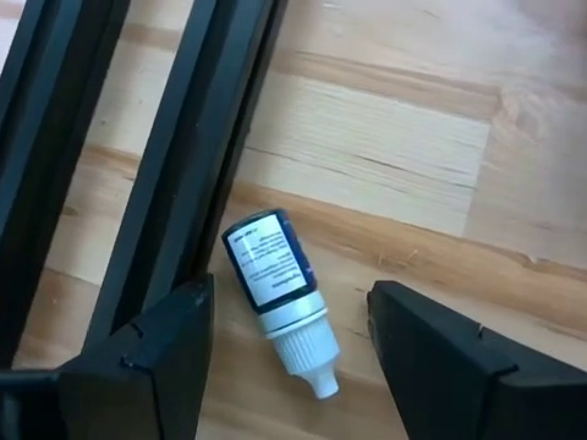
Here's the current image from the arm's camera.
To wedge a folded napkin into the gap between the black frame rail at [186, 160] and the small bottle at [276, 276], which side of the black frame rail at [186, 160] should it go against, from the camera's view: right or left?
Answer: right
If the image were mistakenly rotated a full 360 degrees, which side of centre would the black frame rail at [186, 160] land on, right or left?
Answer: left
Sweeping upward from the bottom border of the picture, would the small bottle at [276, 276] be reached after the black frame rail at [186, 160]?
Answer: no
